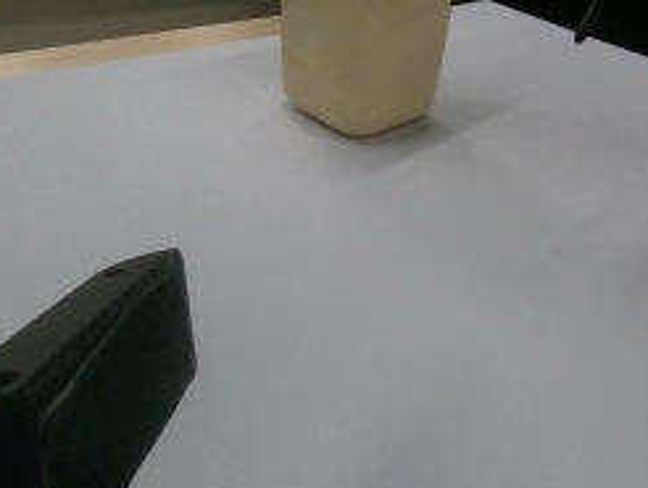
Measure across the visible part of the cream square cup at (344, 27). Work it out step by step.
Physical size ≈ 9.8 cm
Endpoints: (283, 27), (446, 27)
Apparent size = 446 − 283 = 163 px
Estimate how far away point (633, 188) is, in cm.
35.1
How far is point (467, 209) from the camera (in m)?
0.308
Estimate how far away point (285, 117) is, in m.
0.368
